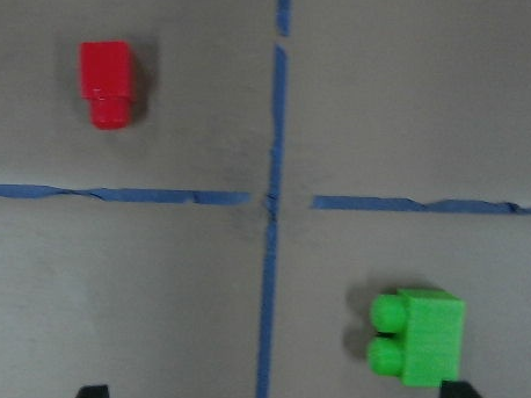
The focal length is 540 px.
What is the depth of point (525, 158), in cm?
39.7
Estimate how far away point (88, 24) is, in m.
0.389
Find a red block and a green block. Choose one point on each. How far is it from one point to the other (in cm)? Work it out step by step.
Red block: at (107, 74), depth ~ 36.0 cm
Green block: at (421, 320), depth ~ 37.1 cm
Gap in the image plane ~ 27.0 cm
Depth gap = 37.1 - 36.0 = 1.1 cm
Total distance = sqrt(gap in the image plane**2 + depth gap**2) = sqrt(27.0**2 + 1.1**2) = 27.0 cm
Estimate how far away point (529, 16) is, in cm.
39.1
